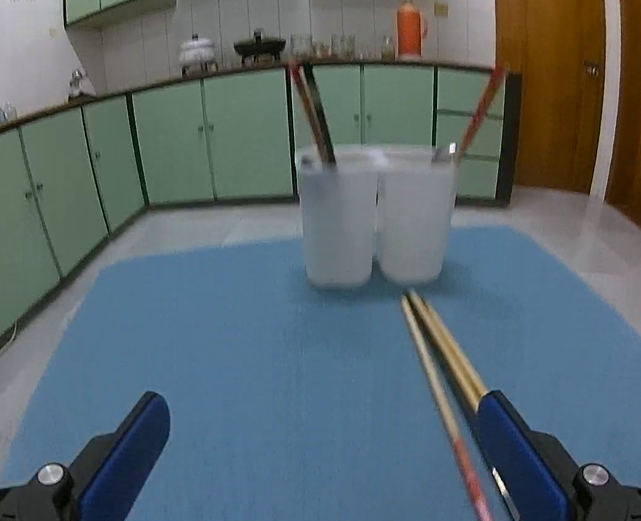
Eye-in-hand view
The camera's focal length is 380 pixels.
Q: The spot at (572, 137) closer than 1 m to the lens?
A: No
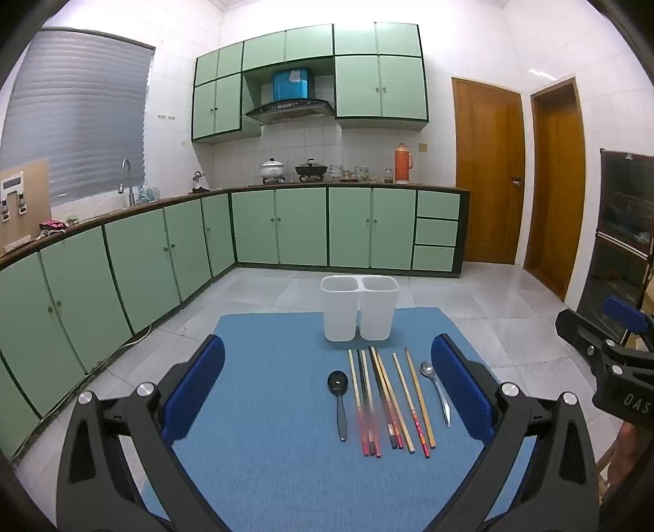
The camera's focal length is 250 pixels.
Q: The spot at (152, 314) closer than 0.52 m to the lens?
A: No
